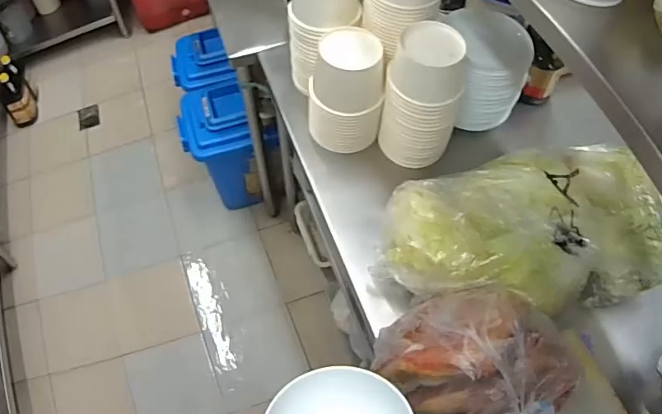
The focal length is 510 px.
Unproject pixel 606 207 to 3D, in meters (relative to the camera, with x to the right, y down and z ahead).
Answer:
(0.472, 0.010, 0.777)

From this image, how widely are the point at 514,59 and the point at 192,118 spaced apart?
97.9 centimetres

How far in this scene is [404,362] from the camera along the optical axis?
0.652 m

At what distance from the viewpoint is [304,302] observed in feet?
5.384

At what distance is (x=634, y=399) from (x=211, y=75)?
1468 mm

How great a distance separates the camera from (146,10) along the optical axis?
2101 mm

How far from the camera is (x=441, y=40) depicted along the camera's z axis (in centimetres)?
76.3

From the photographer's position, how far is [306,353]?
1594 millimetres

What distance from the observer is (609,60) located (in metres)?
0.483

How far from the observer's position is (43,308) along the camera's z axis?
162.7 centimetres

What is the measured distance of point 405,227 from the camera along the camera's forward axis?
0.771 metres

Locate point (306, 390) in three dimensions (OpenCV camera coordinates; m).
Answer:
(-0.026, 0.202, 0.530)

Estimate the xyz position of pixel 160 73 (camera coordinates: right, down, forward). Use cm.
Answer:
(-77.0, -59.4, 213.6)

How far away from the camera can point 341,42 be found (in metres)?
0.796
